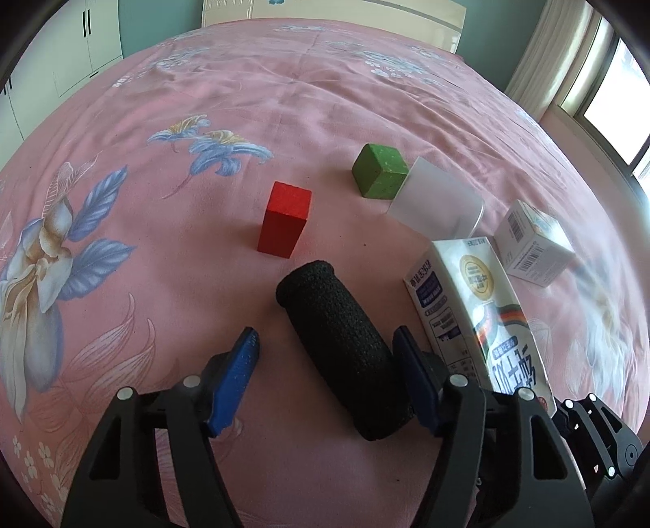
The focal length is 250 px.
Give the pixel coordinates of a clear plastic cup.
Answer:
(439, 202)

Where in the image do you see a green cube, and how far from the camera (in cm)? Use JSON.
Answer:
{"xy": [377, 171], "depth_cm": 15.7}

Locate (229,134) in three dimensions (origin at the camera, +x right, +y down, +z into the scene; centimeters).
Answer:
(-8.5, -11.8, 18.1)

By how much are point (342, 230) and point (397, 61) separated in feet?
2.22

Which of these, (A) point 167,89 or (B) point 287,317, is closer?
(B) point 287,317

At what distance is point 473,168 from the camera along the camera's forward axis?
0.23m

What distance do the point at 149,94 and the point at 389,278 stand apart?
0.41 m

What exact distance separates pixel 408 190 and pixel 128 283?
18.3 cm

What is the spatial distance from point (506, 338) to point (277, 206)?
0.13m

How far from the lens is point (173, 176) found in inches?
5.94

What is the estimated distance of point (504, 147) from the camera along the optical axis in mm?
286

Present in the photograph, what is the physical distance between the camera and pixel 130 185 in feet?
0.47

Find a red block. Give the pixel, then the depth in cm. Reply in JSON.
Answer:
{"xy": [284, 219], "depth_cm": 11.6}

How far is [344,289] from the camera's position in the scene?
0.11 meters

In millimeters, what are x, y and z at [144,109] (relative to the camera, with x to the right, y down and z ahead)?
(-235, -206, 202)

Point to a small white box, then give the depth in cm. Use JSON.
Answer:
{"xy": [532, 247], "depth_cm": 13.2}

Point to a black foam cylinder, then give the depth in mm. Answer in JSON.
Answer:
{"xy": [345, 353], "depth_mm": 97}

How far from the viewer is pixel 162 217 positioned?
0.447 ft

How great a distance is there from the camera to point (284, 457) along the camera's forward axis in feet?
0.28

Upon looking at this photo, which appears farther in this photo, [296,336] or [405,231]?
[405,231]

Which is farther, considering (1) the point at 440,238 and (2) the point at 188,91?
(2) the point at 188,91

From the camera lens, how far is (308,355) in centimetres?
11.3
